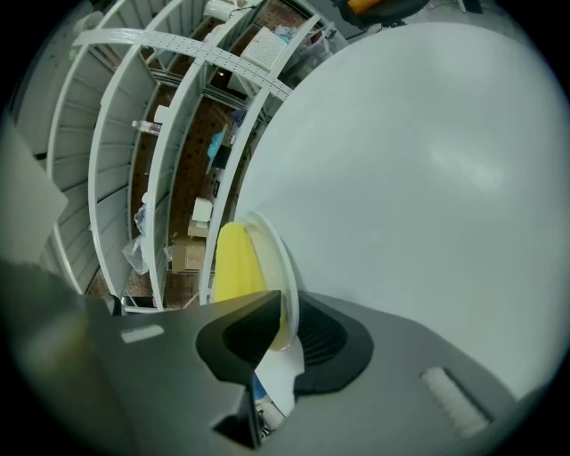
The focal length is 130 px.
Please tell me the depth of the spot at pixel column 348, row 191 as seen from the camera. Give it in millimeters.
About 88 mm.
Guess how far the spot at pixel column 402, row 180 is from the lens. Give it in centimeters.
About 6.0 cm.
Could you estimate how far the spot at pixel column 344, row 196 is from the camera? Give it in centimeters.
About 9.0 cm.
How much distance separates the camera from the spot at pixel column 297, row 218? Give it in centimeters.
About 13.2 cm.
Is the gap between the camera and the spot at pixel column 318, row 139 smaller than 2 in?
No.
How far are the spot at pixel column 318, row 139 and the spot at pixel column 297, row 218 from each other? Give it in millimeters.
About 81 mm.
